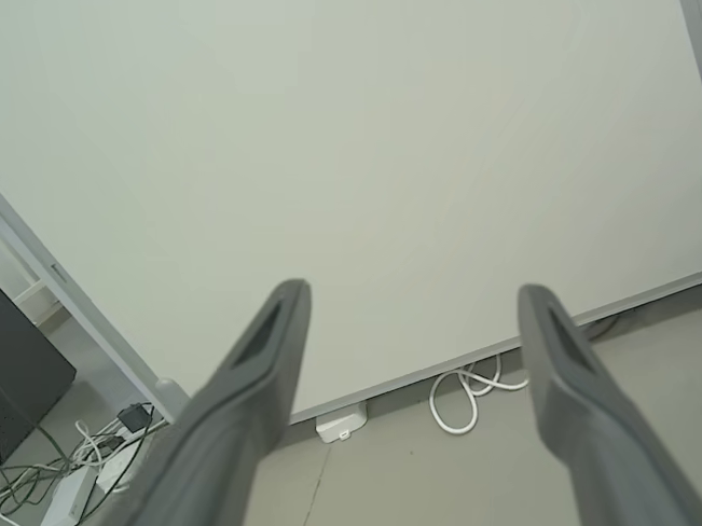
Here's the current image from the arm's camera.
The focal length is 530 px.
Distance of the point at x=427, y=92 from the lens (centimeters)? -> 66.5 centimeters
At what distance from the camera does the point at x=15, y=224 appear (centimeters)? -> 88.2 centimeters
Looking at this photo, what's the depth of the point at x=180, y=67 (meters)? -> 0.713 meters
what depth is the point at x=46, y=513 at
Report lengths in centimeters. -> 136.1 centimeters
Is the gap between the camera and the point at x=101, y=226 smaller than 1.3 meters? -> yes
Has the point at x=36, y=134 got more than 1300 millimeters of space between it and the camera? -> no
